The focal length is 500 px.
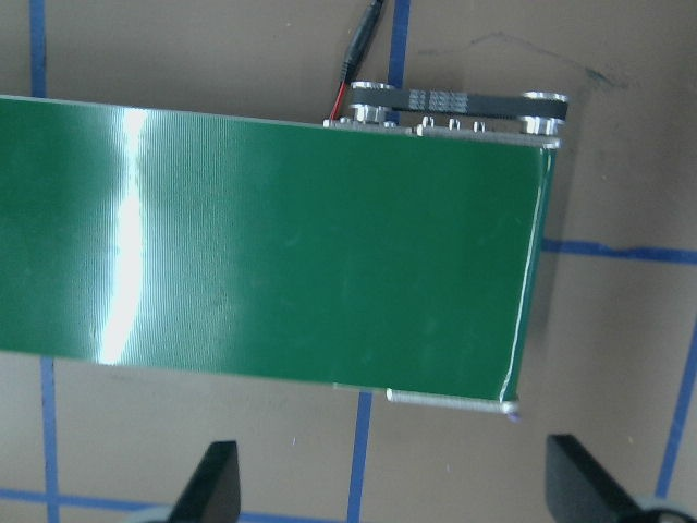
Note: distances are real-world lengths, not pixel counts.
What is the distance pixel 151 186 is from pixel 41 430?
0.811 ft

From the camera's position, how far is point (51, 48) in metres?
0.34

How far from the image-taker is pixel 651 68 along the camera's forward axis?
333 millimetres

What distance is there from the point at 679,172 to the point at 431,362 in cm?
22.0

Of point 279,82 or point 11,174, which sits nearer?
point 11,174

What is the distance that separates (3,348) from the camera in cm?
30.4

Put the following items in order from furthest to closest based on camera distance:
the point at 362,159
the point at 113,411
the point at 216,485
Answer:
the point at 113,411, the point at 362,159, the point at 216,485

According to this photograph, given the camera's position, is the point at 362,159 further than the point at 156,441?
No

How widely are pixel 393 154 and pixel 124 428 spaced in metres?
0.30

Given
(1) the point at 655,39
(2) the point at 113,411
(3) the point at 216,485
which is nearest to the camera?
(3) the point at 216,485

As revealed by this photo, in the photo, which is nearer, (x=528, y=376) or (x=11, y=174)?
(x=11, y=174)

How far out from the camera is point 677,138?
342 millimetres

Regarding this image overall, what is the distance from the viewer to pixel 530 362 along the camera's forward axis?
0.38 m

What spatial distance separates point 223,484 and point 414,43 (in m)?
0.30

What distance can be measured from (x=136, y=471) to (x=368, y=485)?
0.19 metres

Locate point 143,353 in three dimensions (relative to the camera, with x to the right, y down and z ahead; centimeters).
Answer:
(-12.6, 5.6, 30.3)

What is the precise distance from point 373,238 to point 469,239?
0.06 meters

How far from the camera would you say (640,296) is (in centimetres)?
36.4

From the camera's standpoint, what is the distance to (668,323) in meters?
0.37

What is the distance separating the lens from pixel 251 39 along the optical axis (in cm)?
33.4

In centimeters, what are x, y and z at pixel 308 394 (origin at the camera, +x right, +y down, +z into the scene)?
(-3.4, 10.3, 38.6)

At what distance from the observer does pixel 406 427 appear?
0.39 meters

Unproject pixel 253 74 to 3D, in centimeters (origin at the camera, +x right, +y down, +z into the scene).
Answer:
(-6.7, -12.5, 33.8)
